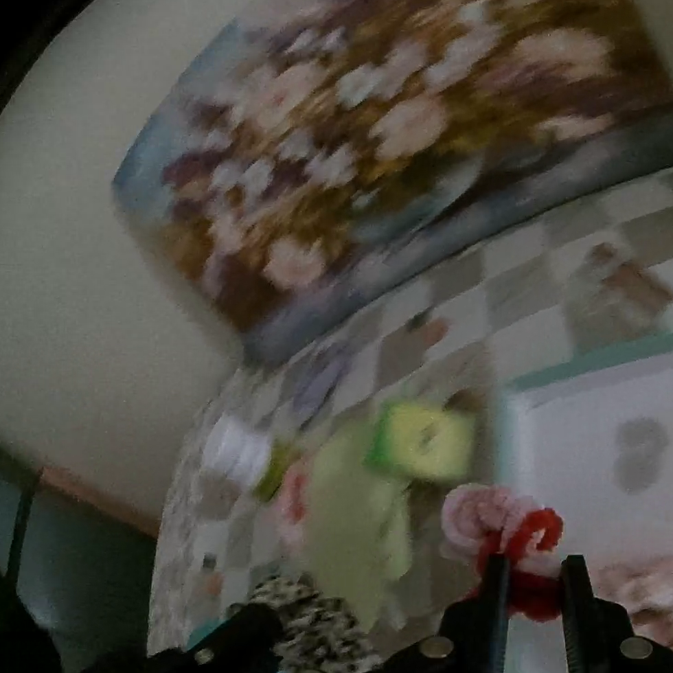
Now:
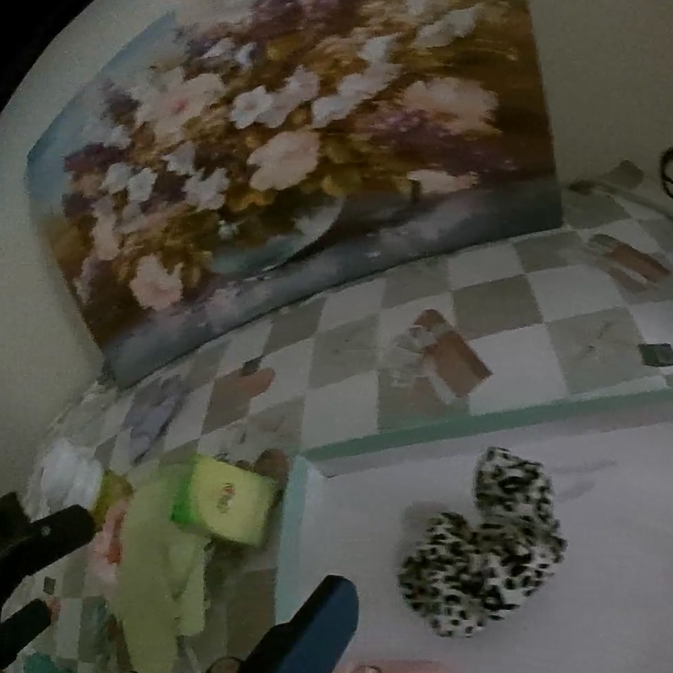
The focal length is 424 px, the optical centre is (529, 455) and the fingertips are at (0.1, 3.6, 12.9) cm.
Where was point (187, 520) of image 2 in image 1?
[385, 466]
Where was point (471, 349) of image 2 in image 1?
[652, 275]
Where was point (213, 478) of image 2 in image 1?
[408, 423]
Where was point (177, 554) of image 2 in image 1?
[374, 500]
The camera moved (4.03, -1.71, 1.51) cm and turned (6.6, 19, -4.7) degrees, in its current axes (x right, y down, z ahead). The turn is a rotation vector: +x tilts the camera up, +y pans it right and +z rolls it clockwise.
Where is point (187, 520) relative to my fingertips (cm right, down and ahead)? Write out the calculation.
Same point in image 1: (385, 466)
Lens distortion: too large to triangulate
Estimated depth ≈ 19.1 cm
Right of the camera ≈ -20.5 cm
Down from the camera ≈ 3.9 cm
From the fingertips = (right, down, depth) - fingertips = (-20.5, 3.9, 19.1) - (0.1, 3.6, 12.9) = (-20.6, 0.3, 6.2) cm
Between the fingers? no
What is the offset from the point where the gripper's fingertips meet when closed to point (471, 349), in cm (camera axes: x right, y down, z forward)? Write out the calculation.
Same point in image 1: (652, 275)
Lens distortion: too large to triangulate
Estimated depth ≈ 28.8 cm
Right of the camera ≈ -4.0 cm
Down from the camera ≈ -7.4 cm
From the fingertips = (right, down, depth) - fingertips = (-4.0, -7.4, 28.8) - (0.1, 3.6, 12.9) = (-4.1, -11.0, 15.9) cm
Between the fingers? no
